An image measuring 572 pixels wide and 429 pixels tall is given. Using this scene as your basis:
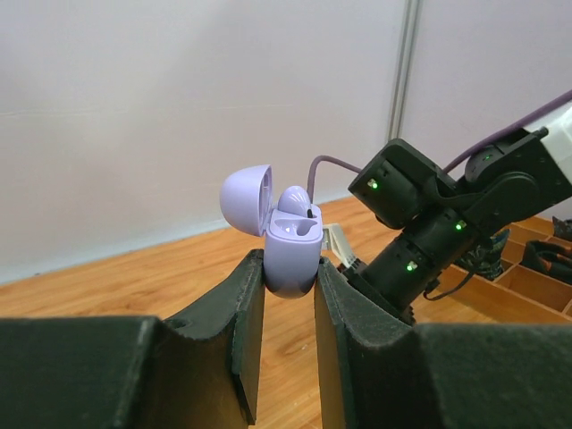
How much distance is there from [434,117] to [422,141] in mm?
69

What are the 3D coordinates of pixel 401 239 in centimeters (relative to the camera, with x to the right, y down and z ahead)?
(10.7, 2.2, 33.9)

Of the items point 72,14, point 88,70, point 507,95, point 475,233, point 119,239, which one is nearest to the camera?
point 475,233

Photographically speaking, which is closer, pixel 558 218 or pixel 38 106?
pixel 38 106

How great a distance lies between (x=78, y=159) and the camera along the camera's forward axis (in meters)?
0.55

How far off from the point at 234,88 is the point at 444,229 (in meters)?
0.50

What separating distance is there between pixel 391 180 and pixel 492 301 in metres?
0.30

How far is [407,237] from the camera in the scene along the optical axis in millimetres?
333

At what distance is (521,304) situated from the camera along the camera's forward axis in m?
0.46

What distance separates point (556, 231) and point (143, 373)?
0.79 metres

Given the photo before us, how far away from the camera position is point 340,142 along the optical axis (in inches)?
34.73

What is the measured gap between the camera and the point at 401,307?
0.34m

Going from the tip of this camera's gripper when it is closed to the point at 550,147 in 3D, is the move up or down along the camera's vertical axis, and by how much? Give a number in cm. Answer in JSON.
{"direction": "up", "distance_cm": 7.2}

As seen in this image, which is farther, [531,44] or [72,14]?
[531,44]

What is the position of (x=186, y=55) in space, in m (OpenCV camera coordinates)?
(-0.180, -0.277, 0.593)

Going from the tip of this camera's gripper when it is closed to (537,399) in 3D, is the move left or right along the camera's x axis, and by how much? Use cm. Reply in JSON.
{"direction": "right", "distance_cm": 2.2}

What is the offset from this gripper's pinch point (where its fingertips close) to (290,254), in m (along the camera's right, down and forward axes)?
(0.001, -0.006, -0.026)

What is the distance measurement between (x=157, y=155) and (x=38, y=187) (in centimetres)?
18.8

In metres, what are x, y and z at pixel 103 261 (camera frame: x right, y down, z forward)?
(-0.321, 0.074, 0.590)

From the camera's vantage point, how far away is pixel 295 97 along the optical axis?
2.476 feet

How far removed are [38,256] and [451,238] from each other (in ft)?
2.02

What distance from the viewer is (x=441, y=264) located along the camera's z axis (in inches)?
12.68

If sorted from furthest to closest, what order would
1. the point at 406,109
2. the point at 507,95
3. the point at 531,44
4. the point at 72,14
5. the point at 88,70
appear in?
the point at 406,109 > the point at 507,95 > the point at 531,44 > the point at 88,70 > the point at 72,14

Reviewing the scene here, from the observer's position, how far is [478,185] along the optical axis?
0.959 ft

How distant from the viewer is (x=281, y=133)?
76.6 cm

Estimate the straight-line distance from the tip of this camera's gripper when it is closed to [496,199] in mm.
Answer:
215

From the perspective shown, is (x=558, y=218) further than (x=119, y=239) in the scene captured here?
Yes
